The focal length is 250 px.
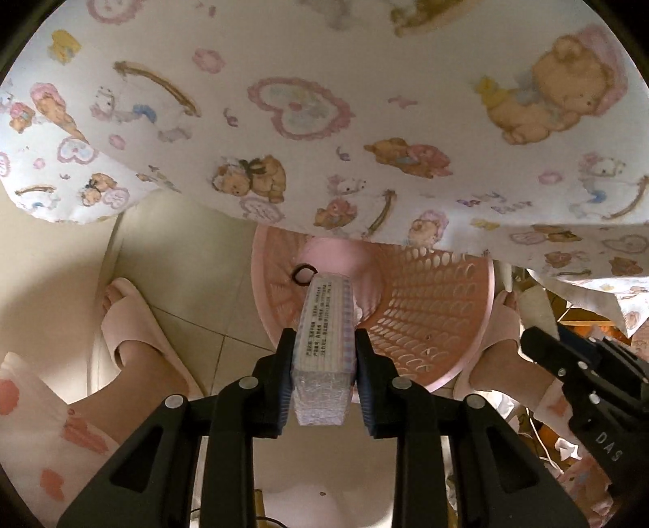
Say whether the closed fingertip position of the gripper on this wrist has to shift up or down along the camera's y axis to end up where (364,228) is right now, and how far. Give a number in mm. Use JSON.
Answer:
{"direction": "up", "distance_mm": 60}

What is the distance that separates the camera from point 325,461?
0.384 metres

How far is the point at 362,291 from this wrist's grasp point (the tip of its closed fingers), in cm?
29.0

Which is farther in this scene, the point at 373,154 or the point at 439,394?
the point at 439,394

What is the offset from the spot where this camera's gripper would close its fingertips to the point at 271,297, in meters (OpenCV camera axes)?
(-0.041, -0.013, 0.065)

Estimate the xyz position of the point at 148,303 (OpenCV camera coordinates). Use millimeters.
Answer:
(-303, 57, 355)

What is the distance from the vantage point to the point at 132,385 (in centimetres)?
22.6

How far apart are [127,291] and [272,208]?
371 mm

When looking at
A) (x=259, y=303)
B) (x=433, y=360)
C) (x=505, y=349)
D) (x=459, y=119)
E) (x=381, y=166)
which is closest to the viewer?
(x=459, y=119)

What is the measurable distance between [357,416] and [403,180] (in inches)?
16.97

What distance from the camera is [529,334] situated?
108 mm

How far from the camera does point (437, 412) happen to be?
65 millimetres

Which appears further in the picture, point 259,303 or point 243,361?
point 243,361

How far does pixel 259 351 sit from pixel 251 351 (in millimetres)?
14

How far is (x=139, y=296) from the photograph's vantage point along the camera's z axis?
13.23 inches

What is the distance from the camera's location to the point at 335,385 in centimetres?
9.4

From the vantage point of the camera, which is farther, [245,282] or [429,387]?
[245,282]

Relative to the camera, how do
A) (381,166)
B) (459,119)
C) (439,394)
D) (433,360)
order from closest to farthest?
(459,119)
(381,166)
(433,360)
(439,394)

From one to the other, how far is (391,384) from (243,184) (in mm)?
105

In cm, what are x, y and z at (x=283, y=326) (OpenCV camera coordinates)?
(-3.2, 4.5, 19.8)

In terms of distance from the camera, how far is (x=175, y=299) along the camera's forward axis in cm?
36.6

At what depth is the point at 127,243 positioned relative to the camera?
353mm

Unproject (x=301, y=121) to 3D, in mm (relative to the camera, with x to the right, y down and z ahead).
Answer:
(-7, -50, 72)

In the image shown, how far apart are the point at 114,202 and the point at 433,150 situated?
23.8 cm

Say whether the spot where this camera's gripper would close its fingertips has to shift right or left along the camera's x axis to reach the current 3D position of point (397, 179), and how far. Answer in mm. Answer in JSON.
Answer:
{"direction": "right", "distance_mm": 33}

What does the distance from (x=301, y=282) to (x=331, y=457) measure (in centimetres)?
34.6

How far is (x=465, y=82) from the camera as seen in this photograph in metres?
0.036
